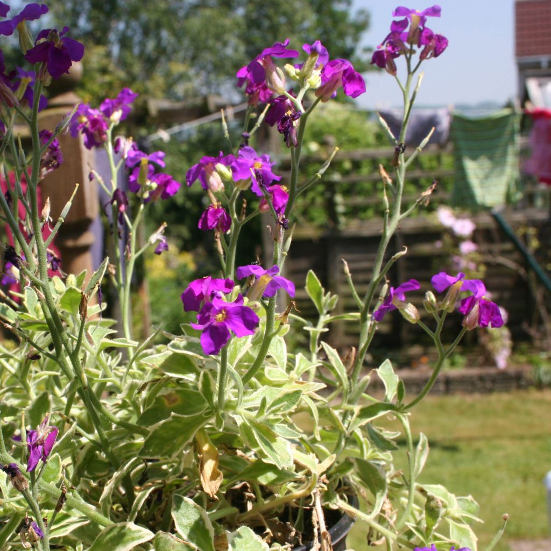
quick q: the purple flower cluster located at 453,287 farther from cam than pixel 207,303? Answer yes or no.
yes

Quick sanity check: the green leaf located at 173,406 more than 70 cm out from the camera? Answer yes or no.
no

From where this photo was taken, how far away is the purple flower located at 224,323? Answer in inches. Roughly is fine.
about 12 in

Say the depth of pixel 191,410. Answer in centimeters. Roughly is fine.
about 34 cm

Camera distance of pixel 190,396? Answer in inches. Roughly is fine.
about 13 in

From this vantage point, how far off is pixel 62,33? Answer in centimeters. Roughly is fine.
about 31 cm

